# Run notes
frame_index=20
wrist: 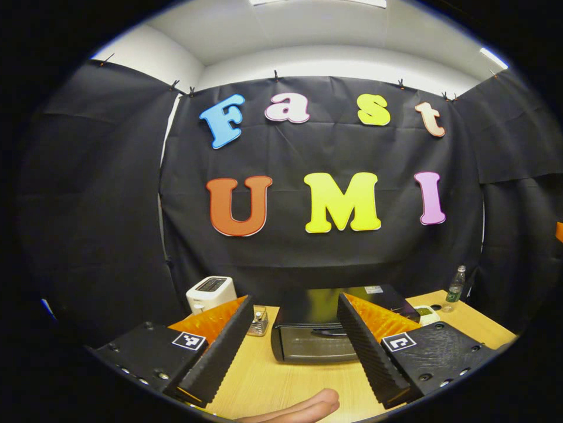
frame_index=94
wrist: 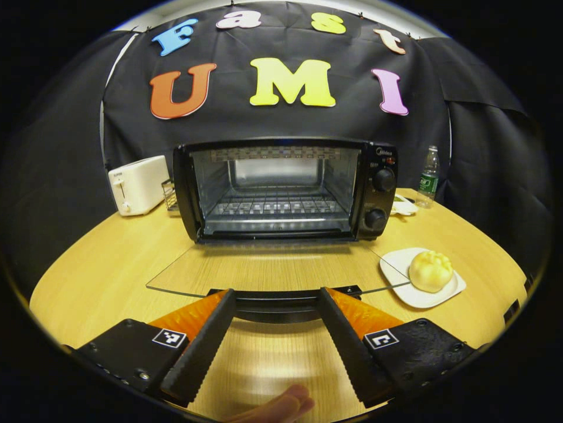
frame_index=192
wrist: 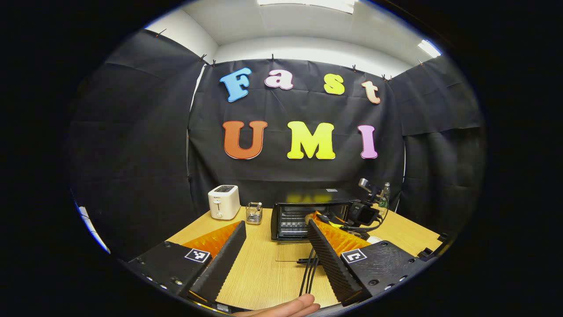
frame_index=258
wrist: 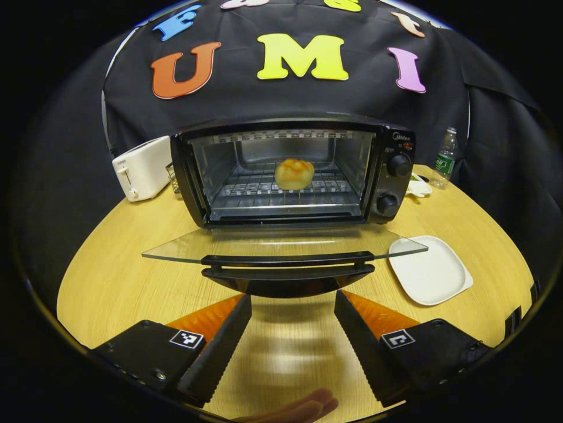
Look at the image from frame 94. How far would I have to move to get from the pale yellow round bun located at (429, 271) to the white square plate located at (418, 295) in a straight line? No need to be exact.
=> My estimate is 4cm.
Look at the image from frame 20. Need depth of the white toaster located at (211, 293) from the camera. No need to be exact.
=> 49cm.
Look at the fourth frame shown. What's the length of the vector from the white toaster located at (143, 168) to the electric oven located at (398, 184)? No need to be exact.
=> Around 55cm.
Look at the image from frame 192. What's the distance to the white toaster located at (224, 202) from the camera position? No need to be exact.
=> Roughly 58cm.
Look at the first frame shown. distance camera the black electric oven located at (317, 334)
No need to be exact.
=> Depth: 28cm.
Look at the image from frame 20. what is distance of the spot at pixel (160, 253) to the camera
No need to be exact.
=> The spot at pixel (160, 253) sits about 77cm away.
